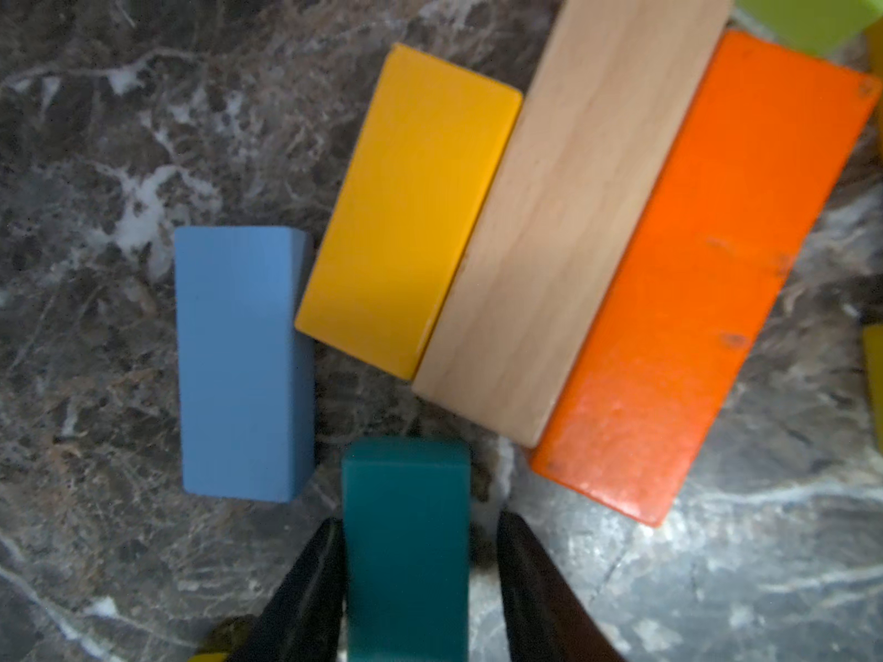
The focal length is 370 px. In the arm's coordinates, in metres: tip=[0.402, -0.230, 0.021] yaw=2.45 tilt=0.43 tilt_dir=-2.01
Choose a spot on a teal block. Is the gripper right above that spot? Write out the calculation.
Teal block: pixel (407, 545)
Spot straight below the gripper: (416, 531)
Error right in the picture ~ -0.001 m
Error up in the picture ~ 0.004 m
Picture right, in the arm's axes = (cos(yaw), sin(yaw)) = (cos(2.45), sin(2.45)) = (-0.770, 0.638)
Picture up, in the arm's axes = (-sin(yaw), cos(yaw)) = (-0.638, -0.770)
Move = error right * picture right + error up * picture up = -0.001 * (-0.770, 0.638) + 0.004 * (-0.638, -0.770) = (-0.002, -0.004) m
Goal = tip + move = (0.402, -0.230) + (-0.002, -0.004) = (0.400, -0.234) m
Length of the move = sqrt((-0.002)**2 + (-0.004)**2) = 0.004 m
Lined up (within 0.02 m)? 0.004 < 0.02, so yes
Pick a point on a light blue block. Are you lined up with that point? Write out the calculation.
Light blue block: pixel (239, 362)
Spot straight below the gripper: (416, 531)
Error right in the picture ~ -0.039 m
Error up in the picture ~ 0.043 m
Picture right, in the arm's axes = (cos(yaw), sin(yaw)) = (cos(2.45), sin(2.45)) = (-0.770, 0.638)
Picture up, in the arm's axes = (-sin(yaw), cos(yaw)) = (-0.638, -0.770)
Move = error right * picture right + error up * picture up = -0.039 * (-0.770, 0.638) + 0.043 * (-0.638, -0.770) = (0.003, -0.058) m
Goal = tip + move = (0.402, -0.230) + (0.003, -0.058) = (0.405, -0.288) m
Length of the move = sqrt(0.003**2 + (-0.058)**2) = 0.058 m
Lined up (within 0.02 m)? 0.058 >= 0.02, so no
